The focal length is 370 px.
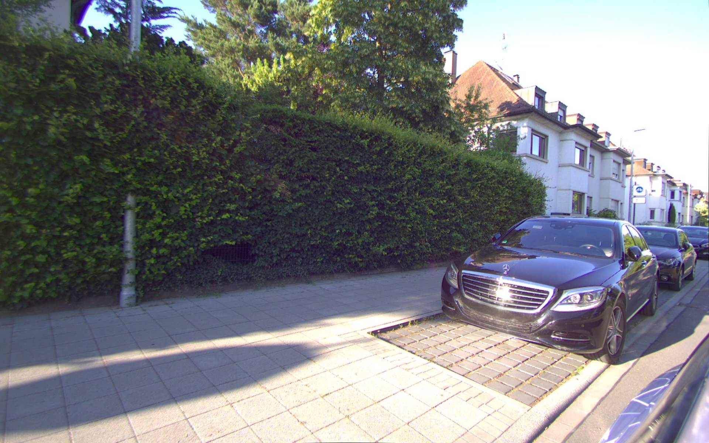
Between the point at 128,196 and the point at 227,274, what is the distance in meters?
1.76

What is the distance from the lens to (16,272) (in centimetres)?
403

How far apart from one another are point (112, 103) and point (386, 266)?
5740 millimetres

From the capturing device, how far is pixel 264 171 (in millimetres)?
5877

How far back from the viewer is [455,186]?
9.15 metres

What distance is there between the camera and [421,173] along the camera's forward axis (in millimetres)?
8181

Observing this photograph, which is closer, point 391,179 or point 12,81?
point 12,81

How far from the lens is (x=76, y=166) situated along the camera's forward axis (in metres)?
4.23

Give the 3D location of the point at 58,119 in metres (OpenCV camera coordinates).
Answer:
(-3.16, -1.02, 3.97)

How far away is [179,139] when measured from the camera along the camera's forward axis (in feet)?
16.2

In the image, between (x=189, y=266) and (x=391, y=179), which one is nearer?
(x=189, y=266)

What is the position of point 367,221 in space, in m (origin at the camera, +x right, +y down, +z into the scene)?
(0.35, 0.08, 7.23)

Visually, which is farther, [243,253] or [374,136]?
[374,136]

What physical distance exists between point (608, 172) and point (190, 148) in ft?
108

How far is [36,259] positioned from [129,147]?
1.58m

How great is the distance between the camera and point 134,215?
471cm

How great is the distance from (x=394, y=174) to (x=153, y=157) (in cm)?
439

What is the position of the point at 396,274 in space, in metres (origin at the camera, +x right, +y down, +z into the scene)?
(0.98, 1.16, 7.71)

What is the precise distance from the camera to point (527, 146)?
19.8 m

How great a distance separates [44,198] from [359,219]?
15.6ft

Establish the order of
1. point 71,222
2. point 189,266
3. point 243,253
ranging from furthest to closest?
point 243,253, point 189,266, point 71,222

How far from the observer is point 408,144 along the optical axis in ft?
25.3

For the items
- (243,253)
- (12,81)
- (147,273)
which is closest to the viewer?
(12,81)
